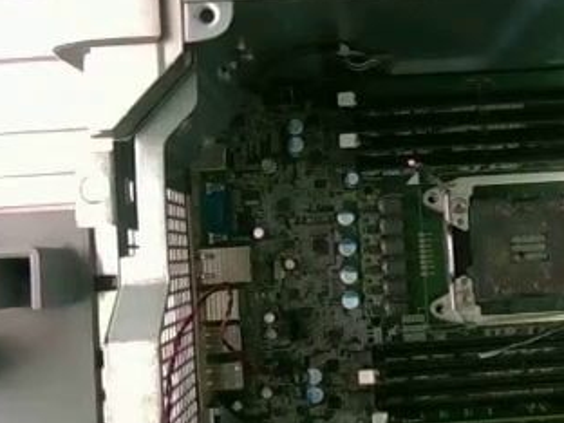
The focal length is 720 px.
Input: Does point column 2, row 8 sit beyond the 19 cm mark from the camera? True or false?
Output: true
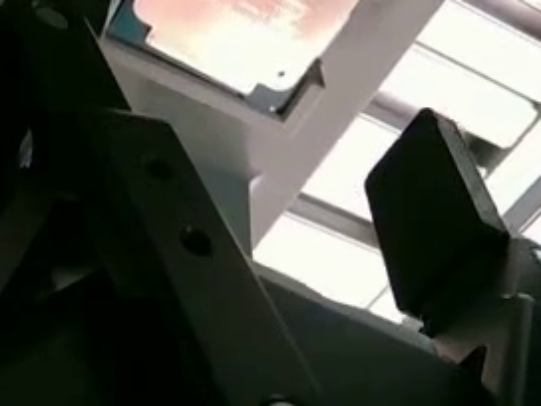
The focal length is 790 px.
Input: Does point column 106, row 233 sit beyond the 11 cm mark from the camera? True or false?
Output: false
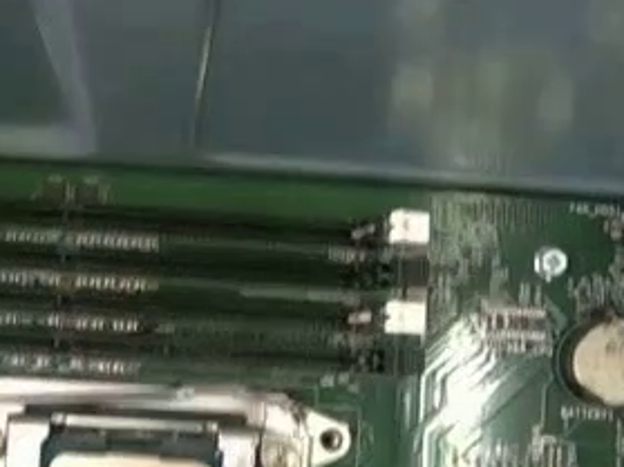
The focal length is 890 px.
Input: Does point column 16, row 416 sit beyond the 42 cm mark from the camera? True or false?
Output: false
